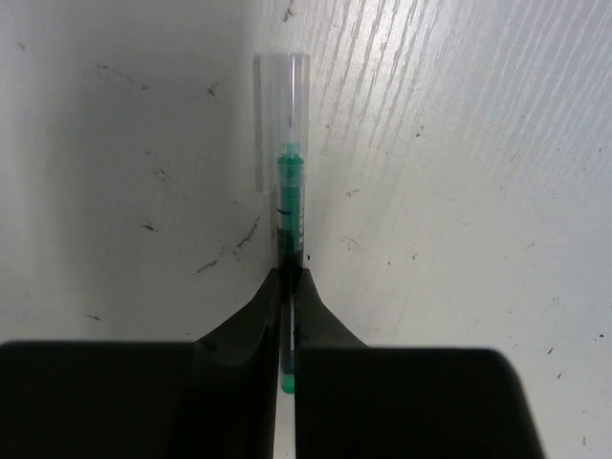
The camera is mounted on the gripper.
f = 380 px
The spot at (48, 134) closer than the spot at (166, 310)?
Yes

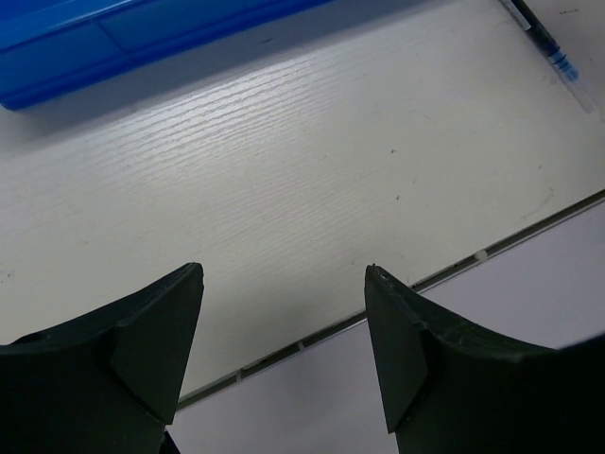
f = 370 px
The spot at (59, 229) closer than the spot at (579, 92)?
Yes

